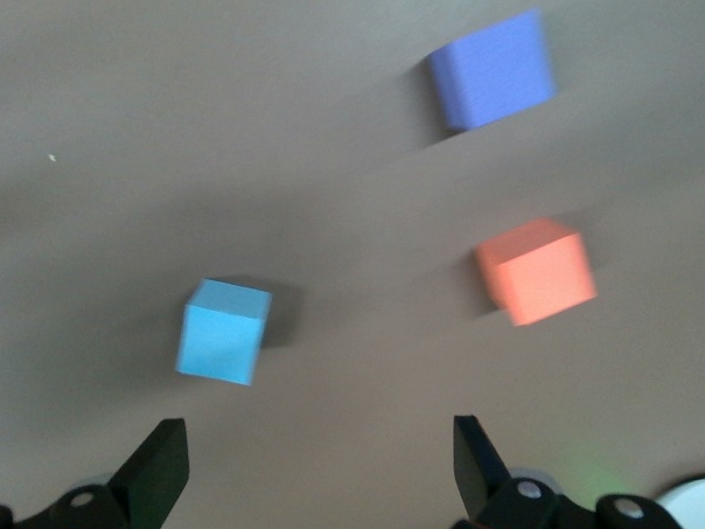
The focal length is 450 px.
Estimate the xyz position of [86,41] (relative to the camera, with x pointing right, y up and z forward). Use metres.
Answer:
(-0.201, 0.168, 0.335)

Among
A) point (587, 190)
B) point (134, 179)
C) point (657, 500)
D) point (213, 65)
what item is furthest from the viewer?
point (657, 500)

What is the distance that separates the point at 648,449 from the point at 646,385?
0.281 feet

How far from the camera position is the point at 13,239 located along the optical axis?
379 millimetres

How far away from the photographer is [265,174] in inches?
14.85

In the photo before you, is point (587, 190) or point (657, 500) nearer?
point (587, 190)

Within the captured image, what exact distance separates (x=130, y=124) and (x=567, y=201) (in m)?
0.378

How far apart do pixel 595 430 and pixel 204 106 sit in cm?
50.8

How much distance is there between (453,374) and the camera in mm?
454

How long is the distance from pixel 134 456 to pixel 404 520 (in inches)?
18.55

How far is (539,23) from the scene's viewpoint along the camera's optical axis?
1.160 feet

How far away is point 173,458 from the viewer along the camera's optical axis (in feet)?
0.453

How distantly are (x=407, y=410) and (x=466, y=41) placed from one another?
34.3 cm

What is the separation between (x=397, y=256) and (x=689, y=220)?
27.5 cm

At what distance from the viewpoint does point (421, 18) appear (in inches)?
13.62

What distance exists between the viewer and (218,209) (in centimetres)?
38.4

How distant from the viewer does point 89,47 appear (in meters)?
0.337

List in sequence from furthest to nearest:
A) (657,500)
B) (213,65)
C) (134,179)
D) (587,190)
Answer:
(657,500) > (587,190) > (134,179) > (213,65)

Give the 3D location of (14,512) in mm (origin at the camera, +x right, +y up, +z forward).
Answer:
(-346, -254, 461)

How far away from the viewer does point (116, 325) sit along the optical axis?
16.18 inches

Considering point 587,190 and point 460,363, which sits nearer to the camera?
point 587,190

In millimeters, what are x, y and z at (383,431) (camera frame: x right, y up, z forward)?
(32, -174, 471)

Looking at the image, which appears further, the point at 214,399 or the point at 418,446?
the point at 418,446
